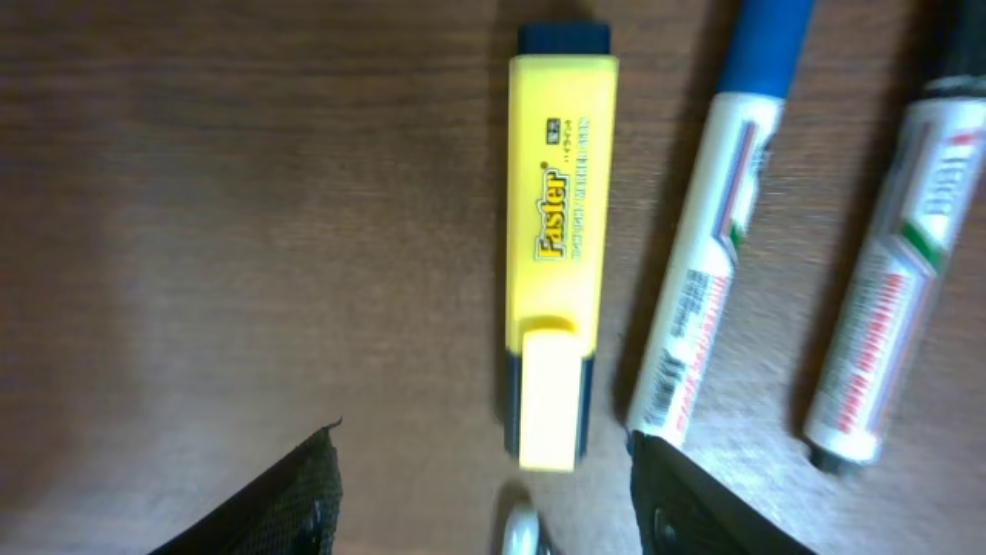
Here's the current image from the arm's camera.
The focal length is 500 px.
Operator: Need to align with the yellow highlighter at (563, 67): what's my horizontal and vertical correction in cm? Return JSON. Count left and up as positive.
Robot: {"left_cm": -1.7, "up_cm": 6.7}
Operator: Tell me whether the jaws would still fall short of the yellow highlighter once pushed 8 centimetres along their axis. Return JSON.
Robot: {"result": false}
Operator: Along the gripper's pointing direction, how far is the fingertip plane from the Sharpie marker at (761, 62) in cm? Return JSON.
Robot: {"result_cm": 5.2}
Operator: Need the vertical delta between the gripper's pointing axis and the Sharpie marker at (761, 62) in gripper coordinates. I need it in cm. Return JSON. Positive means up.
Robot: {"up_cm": 6.8}
